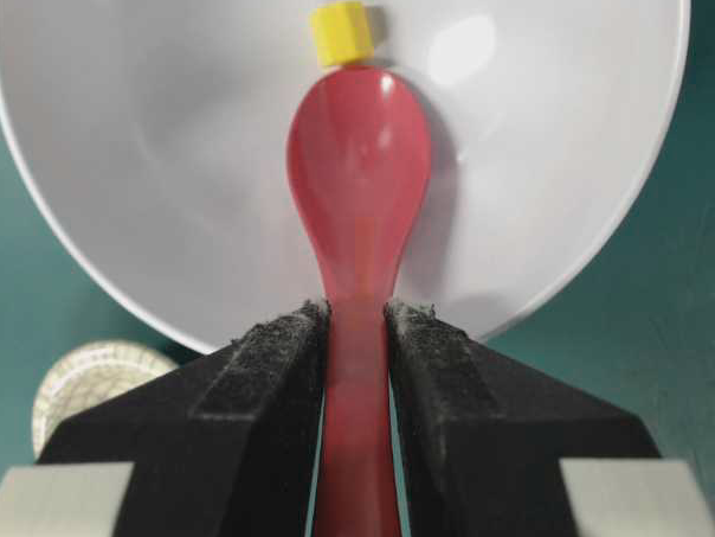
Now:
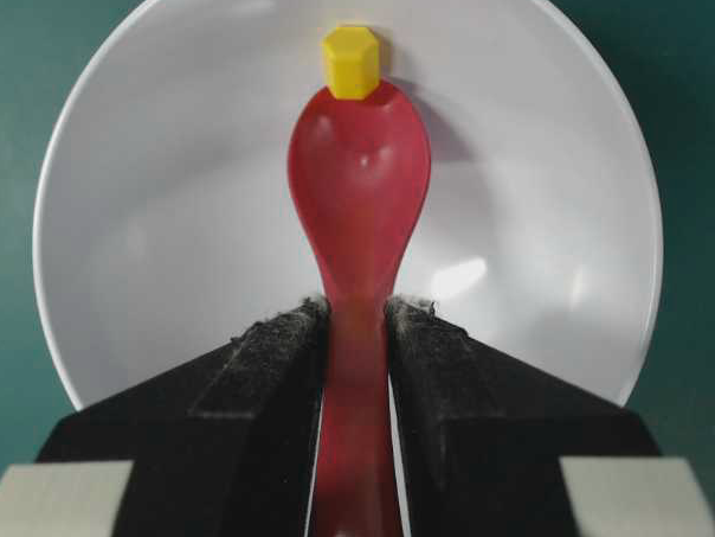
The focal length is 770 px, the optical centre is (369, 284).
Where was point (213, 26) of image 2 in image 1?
out of view
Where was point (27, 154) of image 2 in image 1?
out of view
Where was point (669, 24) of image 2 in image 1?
out of view
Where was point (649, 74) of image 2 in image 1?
out of view
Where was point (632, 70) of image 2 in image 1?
out of view
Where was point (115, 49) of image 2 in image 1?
out of view
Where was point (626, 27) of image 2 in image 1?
out of view
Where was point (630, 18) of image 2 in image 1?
out of view
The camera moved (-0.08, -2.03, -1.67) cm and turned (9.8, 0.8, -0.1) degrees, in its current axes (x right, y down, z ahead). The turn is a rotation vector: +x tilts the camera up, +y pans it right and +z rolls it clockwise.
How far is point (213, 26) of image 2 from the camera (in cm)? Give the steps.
In image 1: out of view, so can't triangulate
Estimated depth ≈ 20.0 cm
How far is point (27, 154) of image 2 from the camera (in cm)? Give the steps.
In image 1: out of view, so can't triangulate
Estimated depth ≈ 26.9 cm
